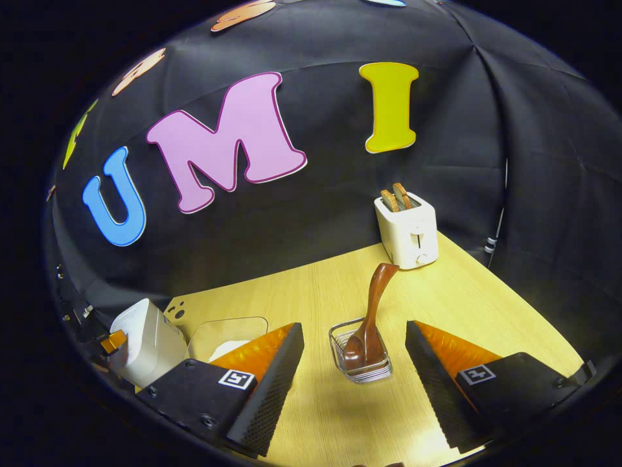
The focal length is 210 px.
Along the viewing direction, how far away is the spot at pixel 479,188?
Answer: 47.5 centimetres.
Using depth, how far is the spot at pixel 433,252 from the spot at pixel 233,191?
Answer: 52.3 centimetres.
Who's farther from the camera here, the spot at pixel 385,362 or the spot at pixel 237,321?
Answer: The spot at pixel 237,321.
How far is the spot at pixel 385,362 to the spot at pixel 237,321?
Answer: 30.0 centimetres.
Please tell me the depth of the spot at pixel 233,191 as seen from the camera.
Answer: 48.1 centimetres.
What is the distance between the camera and the spot at pixel 434,99?
Answer: 38.0 centimetres.
Please report the distance between the lens and the spot at pixel 413,255.
Answer: 44.7 centimetres.
Distance of the spot at pixel 433,252 from the lens?
Answer: 44.2 centimetres.
